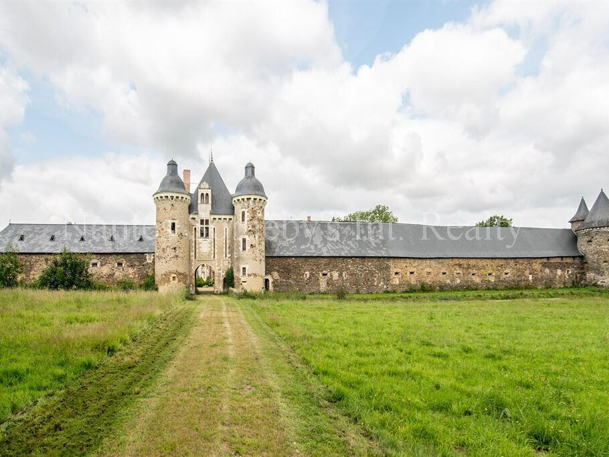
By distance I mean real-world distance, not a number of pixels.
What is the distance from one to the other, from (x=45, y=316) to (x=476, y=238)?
120 feet

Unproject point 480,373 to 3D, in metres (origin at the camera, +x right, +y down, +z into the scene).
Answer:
(3.71, 3.06, 7.50)

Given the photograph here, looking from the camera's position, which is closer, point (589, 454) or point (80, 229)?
point (589, 454)

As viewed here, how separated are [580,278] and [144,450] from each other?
44.2 metres

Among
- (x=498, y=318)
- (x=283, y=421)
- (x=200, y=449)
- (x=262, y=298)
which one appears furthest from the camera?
(x=262, y=298)

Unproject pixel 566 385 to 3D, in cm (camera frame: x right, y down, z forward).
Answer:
(504, 302, 683)

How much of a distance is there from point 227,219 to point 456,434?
26507 mm

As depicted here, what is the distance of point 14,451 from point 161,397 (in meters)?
1.91

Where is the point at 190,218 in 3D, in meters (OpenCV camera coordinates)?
(-9.42, -0.83, 29.36)

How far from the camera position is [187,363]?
25.1 ft

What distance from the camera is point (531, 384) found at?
6844 millimetres

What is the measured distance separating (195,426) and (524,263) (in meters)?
38.4

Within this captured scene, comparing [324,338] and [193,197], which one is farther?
[193,197]

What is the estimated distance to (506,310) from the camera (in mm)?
18812

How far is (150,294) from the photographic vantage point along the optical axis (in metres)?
18.9

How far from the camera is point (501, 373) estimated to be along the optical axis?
24.7ft

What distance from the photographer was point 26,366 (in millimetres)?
6594

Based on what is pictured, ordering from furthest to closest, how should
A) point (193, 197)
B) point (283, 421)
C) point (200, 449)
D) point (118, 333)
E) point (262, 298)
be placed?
point (193, 197) → point (262, 298) → point (118, 333) → point (283, 421) → point (200, 449)

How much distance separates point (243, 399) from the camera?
579cm

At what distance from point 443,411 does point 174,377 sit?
190 inches

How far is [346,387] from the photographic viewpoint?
648 cm

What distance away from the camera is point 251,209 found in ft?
92.3
